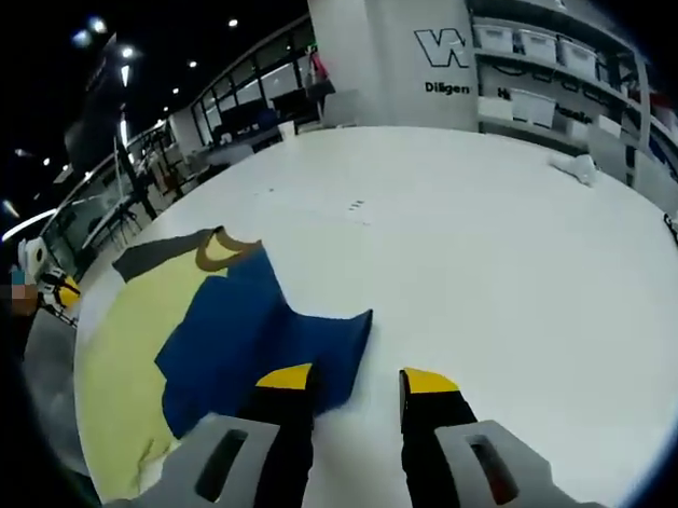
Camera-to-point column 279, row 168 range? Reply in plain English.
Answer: 53.4 centimeters, roughly.
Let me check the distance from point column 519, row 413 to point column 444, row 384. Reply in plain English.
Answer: roughly 7.0 centimeters
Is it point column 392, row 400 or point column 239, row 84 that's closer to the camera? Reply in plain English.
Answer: Point column 392, row 400 is in front.
